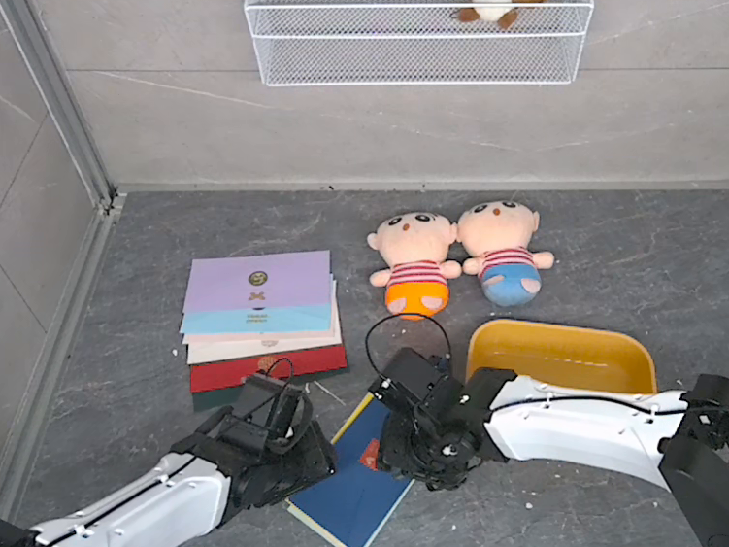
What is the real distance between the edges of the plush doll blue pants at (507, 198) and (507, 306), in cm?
16.6
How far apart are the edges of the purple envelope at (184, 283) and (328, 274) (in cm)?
22.5
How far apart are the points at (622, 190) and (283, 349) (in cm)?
64.1
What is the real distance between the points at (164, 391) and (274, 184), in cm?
42.6
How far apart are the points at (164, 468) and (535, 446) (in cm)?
31.9
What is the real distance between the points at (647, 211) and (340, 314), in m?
0.553
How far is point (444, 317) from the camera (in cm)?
106.1
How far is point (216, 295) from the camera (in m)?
1.078
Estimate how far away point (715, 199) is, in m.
1.218
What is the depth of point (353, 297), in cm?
108.9
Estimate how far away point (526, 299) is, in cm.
104.0
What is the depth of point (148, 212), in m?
1.203
